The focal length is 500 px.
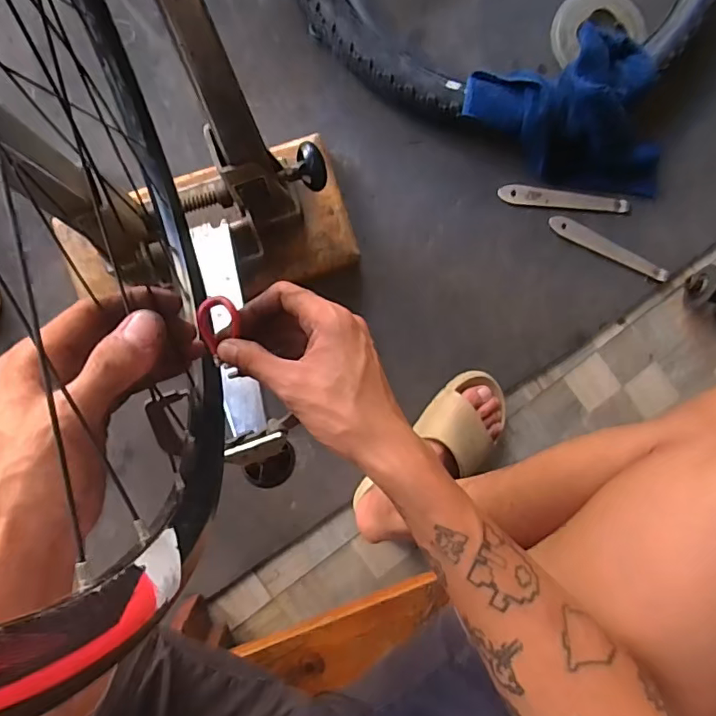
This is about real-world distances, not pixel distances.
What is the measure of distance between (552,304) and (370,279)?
273 mm

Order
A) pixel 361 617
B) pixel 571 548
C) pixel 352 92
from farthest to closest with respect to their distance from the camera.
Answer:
pixel 352 92, pixel 361 617, pixel 571 548

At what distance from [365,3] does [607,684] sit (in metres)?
0.836

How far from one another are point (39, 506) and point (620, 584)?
354 mm

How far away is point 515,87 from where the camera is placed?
68.6cm

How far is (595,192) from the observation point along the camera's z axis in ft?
2.485

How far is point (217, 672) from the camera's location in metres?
0.434

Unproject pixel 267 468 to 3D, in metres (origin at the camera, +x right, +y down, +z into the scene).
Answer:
(-0.097, 0.118, 0.537)

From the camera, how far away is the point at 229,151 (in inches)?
18.19

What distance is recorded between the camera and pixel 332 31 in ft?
2.254

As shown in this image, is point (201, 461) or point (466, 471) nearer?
point (201, 461)

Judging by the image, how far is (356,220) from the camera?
0.751 m

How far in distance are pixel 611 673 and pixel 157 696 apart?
315mm

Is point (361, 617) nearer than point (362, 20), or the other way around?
point (361, 617)

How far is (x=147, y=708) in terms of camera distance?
0.364 m

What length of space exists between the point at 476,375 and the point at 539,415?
0.444ft

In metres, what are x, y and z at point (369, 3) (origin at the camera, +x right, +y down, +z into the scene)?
(0.017, -0.517, 0.733)

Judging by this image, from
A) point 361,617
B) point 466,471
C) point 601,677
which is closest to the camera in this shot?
point 601,677

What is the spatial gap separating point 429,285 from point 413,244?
67 mm

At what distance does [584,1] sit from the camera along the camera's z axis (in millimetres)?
760

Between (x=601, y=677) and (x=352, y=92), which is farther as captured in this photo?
(x=352, y=92)

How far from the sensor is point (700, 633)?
0.998 feet

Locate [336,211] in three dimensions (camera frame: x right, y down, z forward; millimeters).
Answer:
(-30, -203, 695)
